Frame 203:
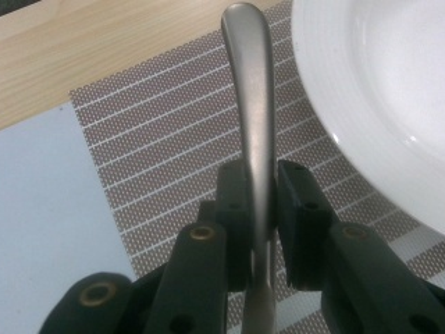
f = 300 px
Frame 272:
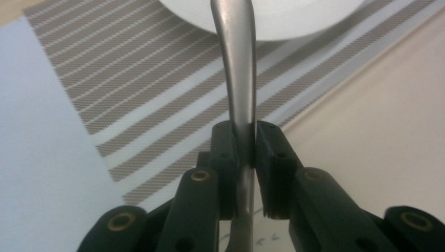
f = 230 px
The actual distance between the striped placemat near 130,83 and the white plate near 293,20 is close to 14.3 cm.
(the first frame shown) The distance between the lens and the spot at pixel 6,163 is 16.6 cm.
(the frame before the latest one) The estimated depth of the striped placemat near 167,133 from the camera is 16.7 cm.
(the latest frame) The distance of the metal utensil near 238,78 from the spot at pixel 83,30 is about 19.4 cm.
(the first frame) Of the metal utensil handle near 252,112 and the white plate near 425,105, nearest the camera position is the metal utensil handle.
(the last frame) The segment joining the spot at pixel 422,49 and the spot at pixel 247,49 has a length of 19.8 cm.
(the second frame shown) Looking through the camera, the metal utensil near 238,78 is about 9.4 cm away.
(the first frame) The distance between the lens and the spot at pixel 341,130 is 12.7 cm.
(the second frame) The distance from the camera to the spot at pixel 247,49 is 9.5 cm.
